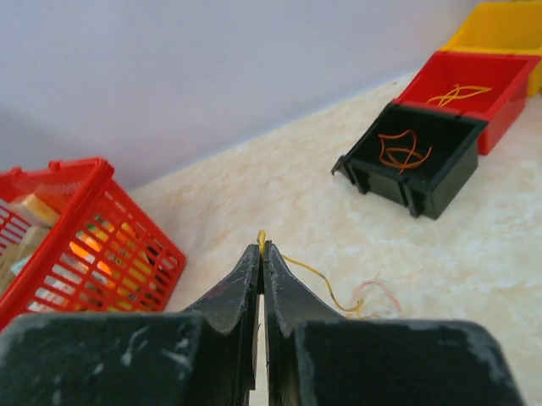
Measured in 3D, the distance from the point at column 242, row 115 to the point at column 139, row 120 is 23cm.
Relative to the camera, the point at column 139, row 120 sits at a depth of 73cm.
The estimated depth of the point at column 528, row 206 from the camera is 39cm.
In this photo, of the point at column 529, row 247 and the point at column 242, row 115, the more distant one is the point at column 242, row 115.
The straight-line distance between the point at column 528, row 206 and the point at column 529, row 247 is 6cm.
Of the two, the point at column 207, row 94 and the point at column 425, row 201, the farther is the point at column 207, row 94.
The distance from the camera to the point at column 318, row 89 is 68cm.
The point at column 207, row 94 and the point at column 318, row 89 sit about 23cm from each other.
